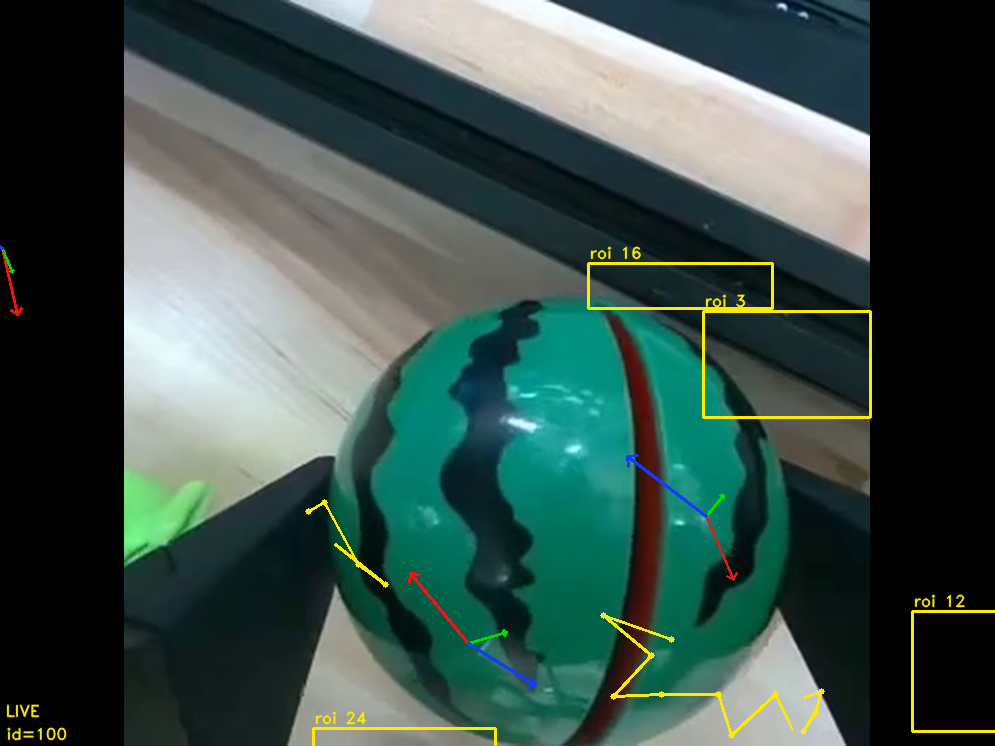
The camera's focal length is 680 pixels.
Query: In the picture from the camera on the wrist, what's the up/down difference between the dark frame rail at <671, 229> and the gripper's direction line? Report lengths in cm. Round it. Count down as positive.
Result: -4
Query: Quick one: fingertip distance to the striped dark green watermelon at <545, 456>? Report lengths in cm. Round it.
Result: 4
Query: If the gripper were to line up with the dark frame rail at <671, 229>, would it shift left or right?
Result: right
